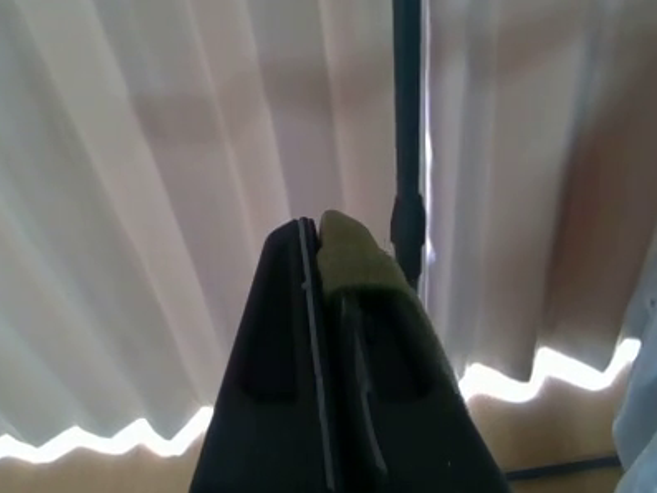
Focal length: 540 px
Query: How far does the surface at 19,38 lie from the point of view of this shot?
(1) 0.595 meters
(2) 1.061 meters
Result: (1) 0.595 meters
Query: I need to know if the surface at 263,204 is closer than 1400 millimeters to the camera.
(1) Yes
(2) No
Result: (1) Yes
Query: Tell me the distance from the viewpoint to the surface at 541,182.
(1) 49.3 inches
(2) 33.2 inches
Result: (2) 33.2 inches
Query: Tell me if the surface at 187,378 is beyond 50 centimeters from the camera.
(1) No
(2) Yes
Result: (2) Yes
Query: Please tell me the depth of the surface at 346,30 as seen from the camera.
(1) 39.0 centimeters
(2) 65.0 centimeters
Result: (2) 65.0 centimeters
